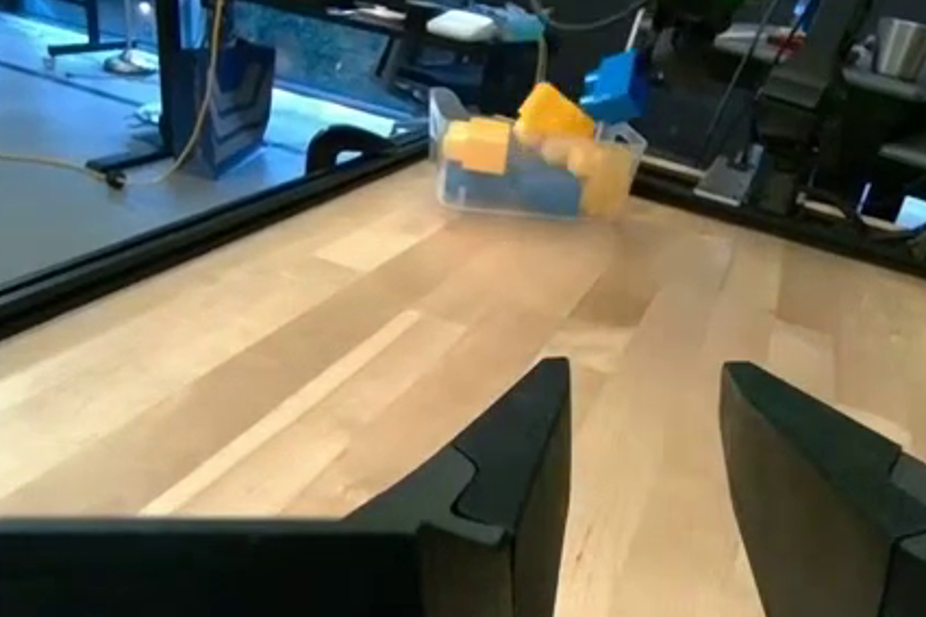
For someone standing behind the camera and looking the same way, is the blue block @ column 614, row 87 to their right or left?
right
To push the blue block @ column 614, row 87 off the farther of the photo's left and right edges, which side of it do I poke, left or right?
right
